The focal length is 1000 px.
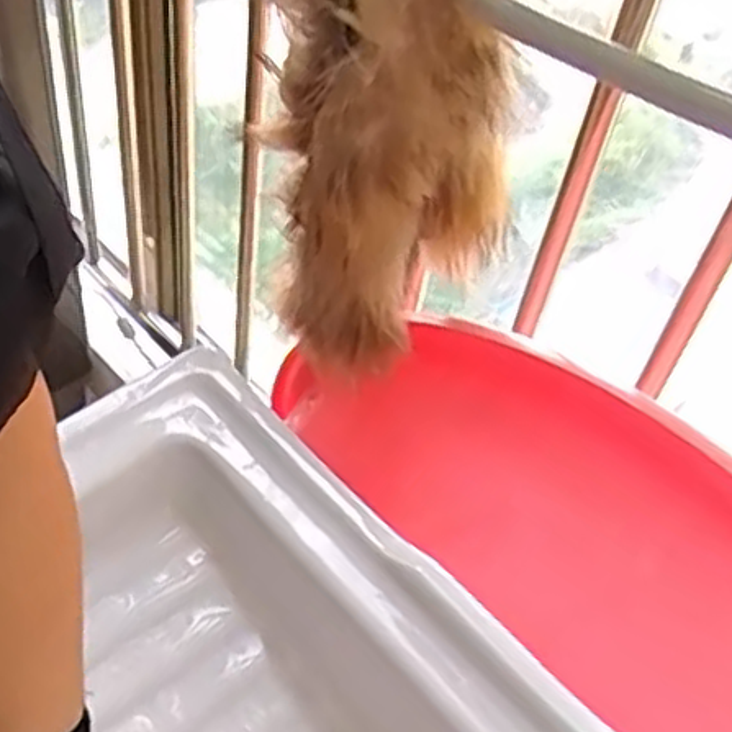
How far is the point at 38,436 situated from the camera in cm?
33.0

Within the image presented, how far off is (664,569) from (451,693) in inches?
7.20

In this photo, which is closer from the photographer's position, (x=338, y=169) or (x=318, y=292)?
(x=338, y=169)

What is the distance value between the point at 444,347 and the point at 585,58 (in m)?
0.240

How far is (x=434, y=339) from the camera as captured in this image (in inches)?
25.36

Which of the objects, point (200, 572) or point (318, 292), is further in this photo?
point (318, 292)

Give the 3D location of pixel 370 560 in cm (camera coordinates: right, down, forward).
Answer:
(0.2, 9.8, 50.8)

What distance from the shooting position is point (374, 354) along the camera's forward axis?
0.640m

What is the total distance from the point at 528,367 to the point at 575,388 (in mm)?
32

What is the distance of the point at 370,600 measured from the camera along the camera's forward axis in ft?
1.657

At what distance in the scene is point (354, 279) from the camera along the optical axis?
0.602m

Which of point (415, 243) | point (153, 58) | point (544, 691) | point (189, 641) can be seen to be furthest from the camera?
point (153, 58)

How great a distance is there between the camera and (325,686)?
537mm

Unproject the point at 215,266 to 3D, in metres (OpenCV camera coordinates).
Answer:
(-0.212, -0.140, 1.392)

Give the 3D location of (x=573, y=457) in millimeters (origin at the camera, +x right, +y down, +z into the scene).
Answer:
(122, 54, 604)

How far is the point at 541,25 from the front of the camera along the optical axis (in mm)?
449

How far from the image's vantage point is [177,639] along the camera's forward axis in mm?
528

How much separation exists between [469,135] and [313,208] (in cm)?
9.7

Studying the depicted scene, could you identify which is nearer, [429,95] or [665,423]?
[429,95]

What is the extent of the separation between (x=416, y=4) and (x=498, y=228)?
162mm

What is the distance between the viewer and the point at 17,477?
332 mm

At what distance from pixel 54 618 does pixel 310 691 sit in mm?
222

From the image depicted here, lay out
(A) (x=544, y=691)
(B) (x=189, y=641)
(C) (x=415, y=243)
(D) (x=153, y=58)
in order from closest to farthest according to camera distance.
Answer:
(A) (x=544, y=691) < (B) (x=189, y=641) < (C) (x=415, y=243) < (D) (x=153, y=58)
